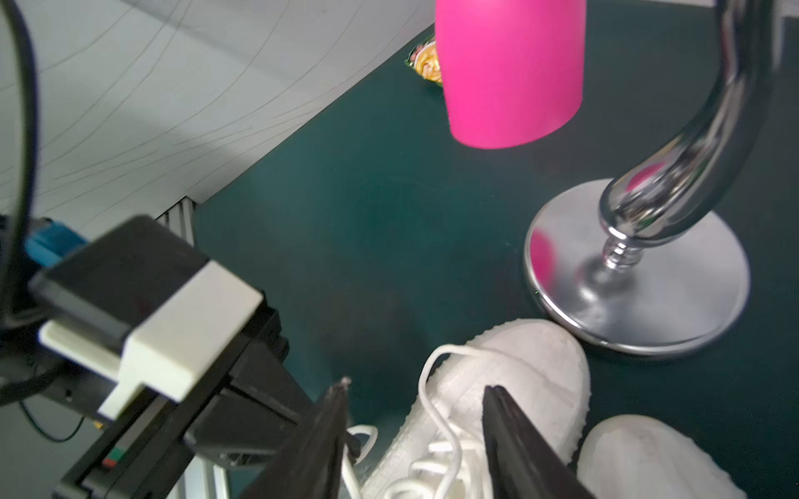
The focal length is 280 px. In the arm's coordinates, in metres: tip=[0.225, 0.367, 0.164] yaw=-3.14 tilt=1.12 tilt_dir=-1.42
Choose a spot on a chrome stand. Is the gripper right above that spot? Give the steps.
Chrome stand: at (658, 300)
Where the gripper would land: (456, 432)
Gap right in the image ≈ 0.152 m
Gap up in the image ≈ 0.076 m
Image right, in the arm's axes = (cos(yaw), sin(yaw)) = (cos(-3.14), sin(-3.14)) = (-1.000, -0.002)
Image up, in the arm's axes = (-sin(yaw), cos(yaw)) = (0.002, -1.000)
Move = gap right · image right + gap up · image up = 0.152 · (-1.000, -0.002) + 0.076 · (0.002, -1.000) = (-0.152, -0.076) m
New position = tip + move = (0.225, 0.367) + (-0.152, -0.076) = (0.073, 0.291) m
Length of the move = √((-0.152)² + (-0.076)²) = 0.170 m
Lined up (within 0.02 m)? 0.170 ≥ 0.02, so no
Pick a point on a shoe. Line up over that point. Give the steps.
Shoe: at (639, 460)
Where the gripper would land: (456, 432)
Gap right in the image ≈ 0.101 m
Gap up in the image ≈ -0.013 m
Image right, in the arm's axes = (cos(yaw), sin(yaw)) = (cos(-3.14), sin(-3.14)) = (-1.000, -0.002)
Image up, in the arm's axes = (-sin(yaw), cos(yaw)) = (0.002, -1.000)
Move = gap right · image right + gap up · image up = 0.101 · (-1.000, -0.002) + (-0.013) · (0.002, -1.000) = (-0.101, 0.013) m
New position = tip + move = (0.225, 0.367) + (-0.101, 0.013) = (0.124, 0.380) m
Length of the move = √((-0.101)² + 0.013²) = 0.102 m
Already lined up (within 0.02 m)? 0.102 ≥ 0.02, so no
